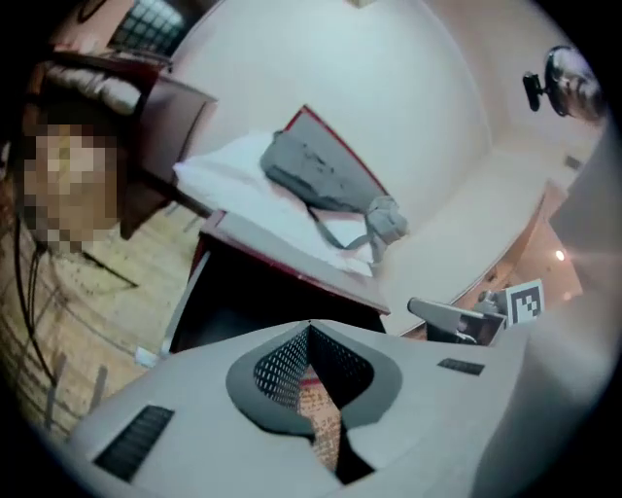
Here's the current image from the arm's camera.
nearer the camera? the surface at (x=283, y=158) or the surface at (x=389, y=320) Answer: surface at (x=283, y=158)
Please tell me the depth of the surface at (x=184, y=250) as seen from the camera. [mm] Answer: 646
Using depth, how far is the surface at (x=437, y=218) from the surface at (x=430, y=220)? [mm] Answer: 73
